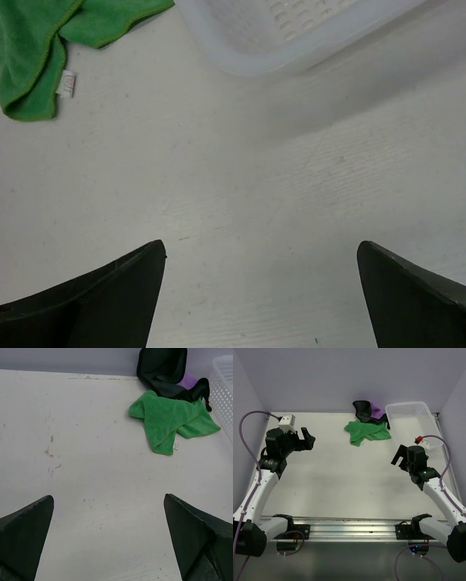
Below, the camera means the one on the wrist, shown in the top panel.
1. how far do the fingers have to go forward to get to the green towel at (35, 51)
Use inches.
About 9.6 inches.
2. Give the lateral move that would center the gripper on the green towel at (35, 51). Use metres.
Left: 0.221 metres.
